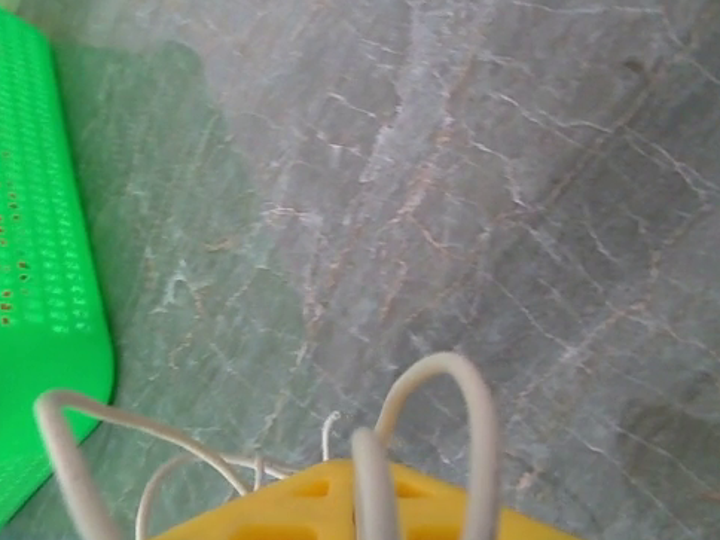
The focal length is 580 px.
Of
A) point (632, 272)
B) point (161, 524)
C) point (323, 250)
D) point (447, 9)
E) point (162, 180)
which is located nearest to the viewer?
point (632, 272)

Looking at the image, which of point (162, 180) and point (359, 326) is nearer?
point (359, 326)

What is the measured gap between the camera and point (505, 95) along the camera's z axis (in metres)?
0.163

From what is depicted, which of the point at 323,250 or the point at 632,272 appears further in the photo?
the point at 323,250

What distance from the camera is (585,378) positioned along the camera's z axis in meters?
0.139

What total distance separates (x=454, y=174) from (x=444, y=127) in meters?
0.016

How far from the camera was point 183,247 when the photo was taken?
0.265 m

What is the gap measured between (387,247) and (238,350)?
8.2 cm

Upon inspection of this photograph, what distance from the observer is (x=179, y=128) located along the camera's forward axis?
0.918ft

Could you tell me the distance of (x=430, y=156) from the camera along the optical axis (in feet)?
0.584

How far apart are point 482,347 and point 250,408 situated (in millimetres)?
102

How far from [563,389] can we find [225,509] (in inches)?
3.77

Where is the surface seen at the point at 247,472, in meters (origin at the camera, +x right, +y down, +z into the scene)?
(-0.042, 0.076, 0.217)

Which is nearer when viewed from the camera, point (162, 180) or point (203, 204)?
point (203, 204)

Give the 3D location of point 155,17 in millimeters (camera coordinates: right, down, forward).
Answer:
(-110, -136, 312)

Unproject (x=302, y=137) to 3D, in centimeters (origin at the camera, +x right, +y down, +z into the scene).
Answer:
(-2.2, -5.0, 21.9)

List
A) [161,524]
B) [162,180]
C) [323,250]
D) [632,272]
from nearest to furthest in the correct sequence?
[632,272] < [323,250] < [161,524] < [162,180]

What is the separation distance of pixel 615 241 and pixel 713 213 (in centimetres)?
2.1

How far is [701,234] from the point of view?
0.126 meters

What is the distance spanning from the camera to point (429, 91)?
0.181m

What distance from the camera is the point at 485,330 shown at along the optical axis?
159mm

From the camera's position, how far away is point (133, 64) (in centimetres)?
32.3

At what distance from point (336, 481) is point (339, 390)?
0.360 ft
